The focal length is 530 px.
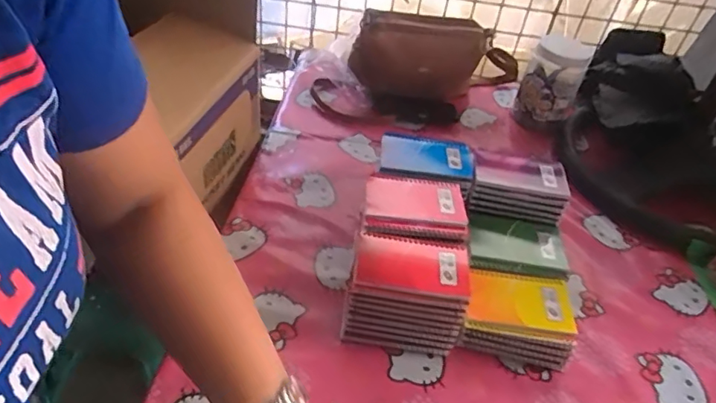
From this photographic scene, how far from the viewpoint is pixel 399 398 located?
0.590 m

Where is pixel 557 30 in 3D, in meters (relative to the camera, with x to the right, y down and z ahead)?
(0.409, -0.352, 1.095)

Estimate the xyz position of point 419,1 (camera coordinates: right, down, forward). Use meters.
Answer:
(0.124, -0.403, 1.073)

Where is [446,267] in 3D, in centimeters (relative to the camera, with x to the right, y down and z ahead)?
(10.3, 7.7, 62.1)

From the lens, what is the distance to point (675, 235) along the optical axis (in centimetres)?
82.7

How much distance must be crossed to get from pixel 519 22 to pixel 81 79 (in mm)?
965

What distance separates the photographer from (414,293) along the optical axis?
1.984ft

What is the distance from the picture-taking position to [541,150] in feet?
3.125

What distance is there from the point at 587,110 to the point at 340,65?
19.07 inches

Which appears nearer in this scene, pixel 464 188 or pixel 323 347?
pixel 323 347

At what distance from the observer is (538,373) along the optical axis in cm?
62.8

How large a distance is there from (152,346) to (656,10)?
110.9 centimetres

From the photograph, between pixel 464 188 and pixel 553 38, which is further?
pixel 553 38

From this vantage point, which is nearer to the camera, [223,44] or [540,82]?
[223,44]

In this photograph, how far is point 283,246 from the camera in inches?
29.07

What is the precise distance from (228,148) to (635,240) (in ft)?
2.097

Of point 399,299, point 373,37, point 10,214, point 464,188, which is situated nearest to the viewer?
point 10,214

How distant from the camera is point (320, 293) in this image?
68.8 cm

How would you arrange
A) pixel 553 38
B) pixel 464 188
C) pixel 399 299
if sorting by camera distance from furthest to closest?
1. pixel 553 38
2. pixel 464 188
3. pixel 399 299

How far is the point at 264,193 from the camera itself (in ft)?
2.684

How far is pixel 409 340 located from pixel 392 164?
252 millimetres

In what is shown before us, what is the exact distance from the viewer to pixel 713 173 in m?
0.898

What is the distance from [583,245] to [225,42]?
0.613m
